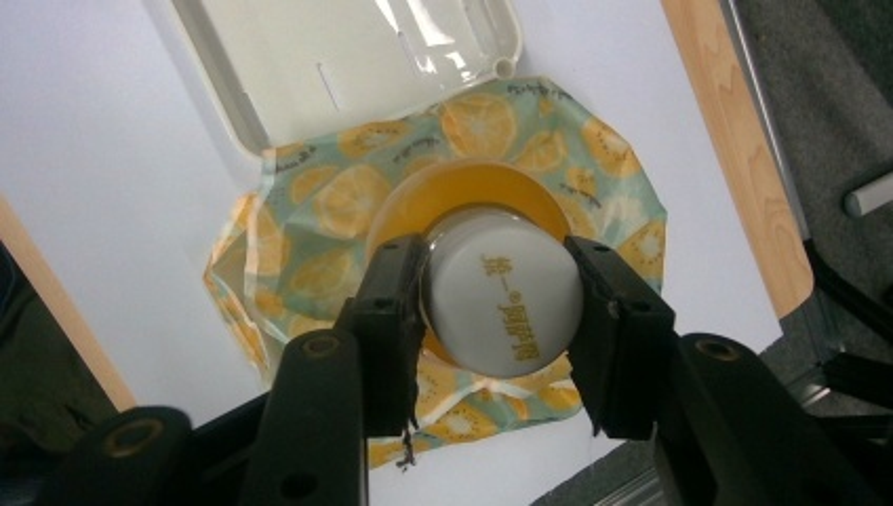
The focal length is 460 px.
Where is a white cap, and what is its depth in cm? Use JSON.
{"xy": [504, 287], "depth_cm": 8.9}
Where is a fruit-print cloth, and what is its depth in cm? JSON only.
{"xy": [283, 275], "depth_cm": 28.9}
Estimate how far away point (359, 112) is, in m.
0.330
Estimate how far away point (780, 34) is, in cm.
110.9
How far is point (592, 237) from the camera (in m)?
0.296
